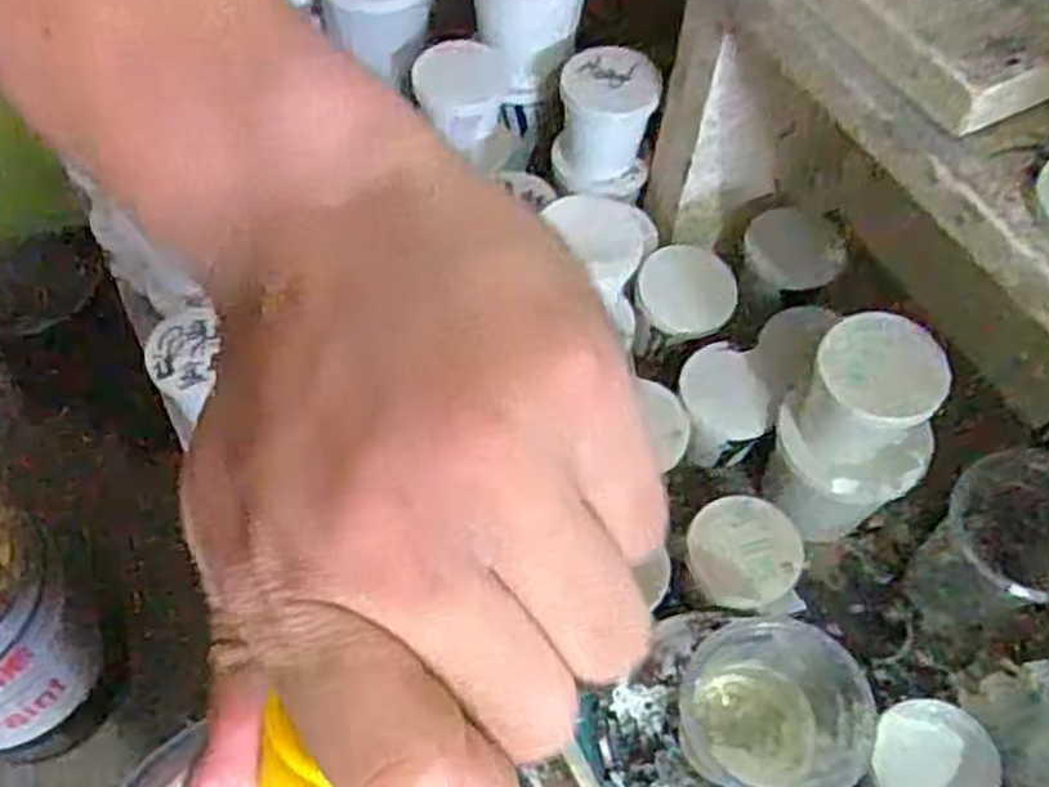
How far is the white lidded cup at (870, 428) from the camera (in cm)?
57.8
